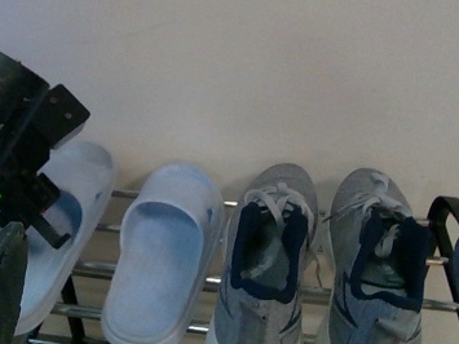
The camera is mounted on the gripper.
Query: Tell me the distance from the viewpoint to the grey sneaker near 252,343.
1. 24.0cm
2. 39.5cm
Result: 2
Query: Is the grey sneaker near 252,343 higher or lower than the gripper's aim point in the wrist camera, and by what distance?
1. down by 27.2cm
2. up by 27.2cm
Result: 1
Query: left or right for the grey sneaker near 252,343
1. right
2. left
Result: 1
